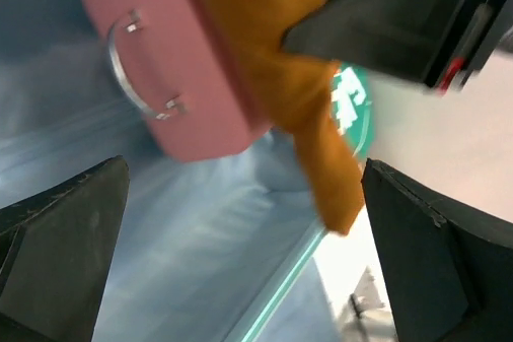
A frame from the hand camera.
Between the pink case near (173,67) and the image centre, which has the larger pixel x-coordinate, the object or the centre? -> the centre
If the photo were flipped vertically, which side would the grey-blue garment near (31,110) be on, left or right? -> left
